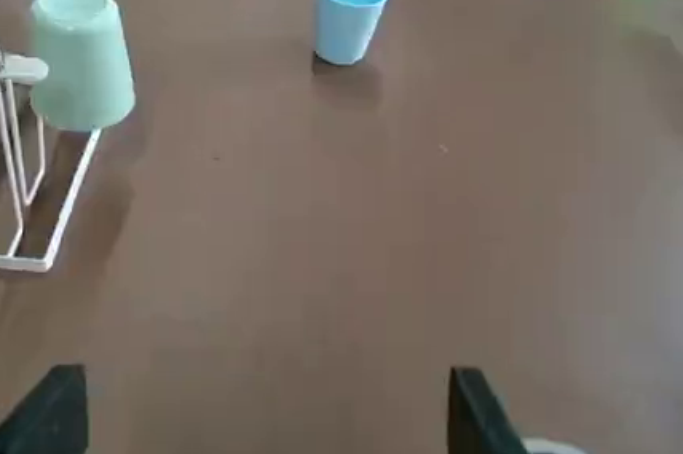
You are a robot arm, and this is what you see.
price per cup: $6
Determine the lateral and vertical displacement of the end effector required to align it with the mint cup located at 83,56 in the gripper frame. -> 145mm left / 97mm up
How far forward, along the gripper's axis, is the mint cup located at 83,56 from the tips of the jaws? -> 269mm
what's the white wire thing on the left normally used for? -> it's normally used for holding cups, often upside down so they can dry.
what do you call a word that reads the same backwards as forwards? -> a palindrome
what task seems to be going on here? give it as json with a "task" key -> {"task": "putting cups on a rack"}
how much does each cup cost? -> each cup costs $6.
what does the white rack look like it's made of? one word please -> metal
